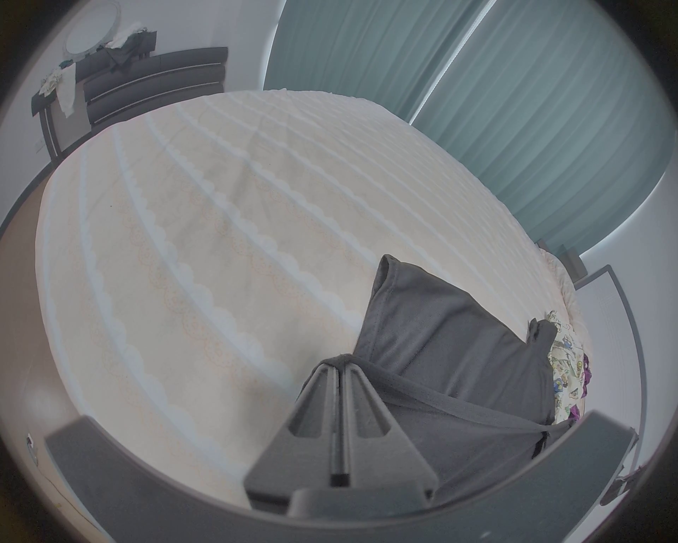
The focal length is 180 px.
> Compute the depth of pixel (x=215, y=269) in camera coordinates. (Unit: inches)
about 5.7 inches
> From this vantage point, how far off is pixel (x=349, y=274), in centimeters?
about 19.3 centimeters
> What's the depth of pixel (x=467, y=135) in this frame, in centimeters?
about 91.9 centimeters
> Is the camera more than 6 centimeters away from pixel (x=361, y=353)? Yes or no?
yes
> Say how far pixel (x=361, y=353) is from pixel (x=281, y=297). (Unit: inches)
about 3.3 inches
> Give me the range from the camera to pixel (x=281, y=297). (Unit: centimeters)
about 15.6 centimeters
